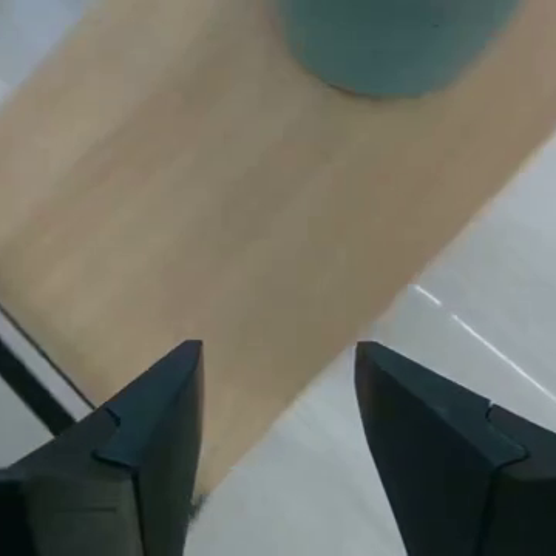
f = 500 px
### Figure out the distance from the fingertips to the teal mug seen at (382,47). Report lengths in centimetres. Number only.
12.2

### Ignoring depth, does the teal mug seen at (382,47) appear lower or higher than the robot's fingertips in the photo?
higher

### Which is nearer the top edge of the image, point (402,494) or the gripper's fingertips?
the gripper's fingertips

